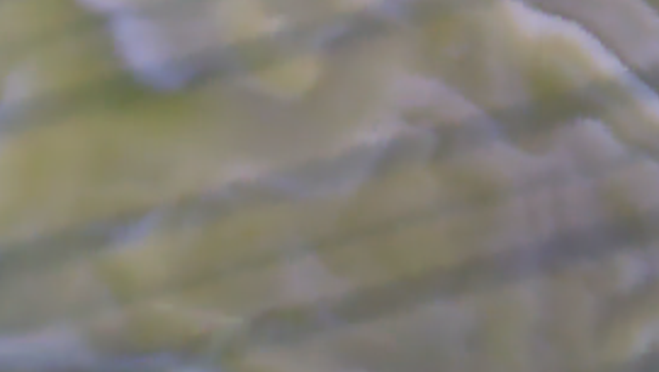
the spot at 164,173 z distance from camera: 0.315 metres.
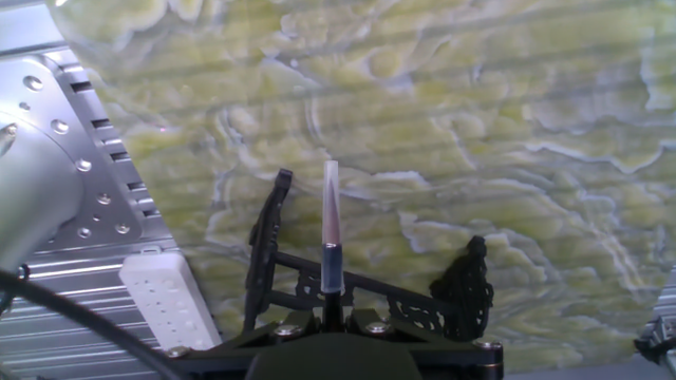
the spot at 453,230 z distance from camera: 0.561 metres.
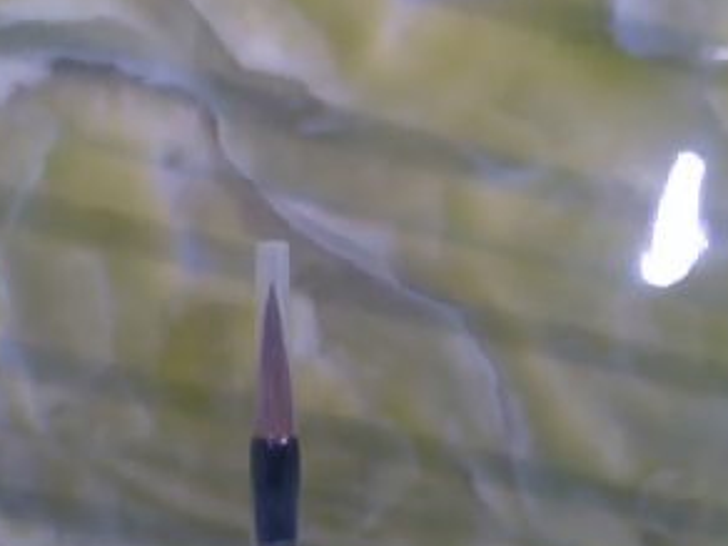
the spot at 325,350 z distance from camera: 0.297 metres.
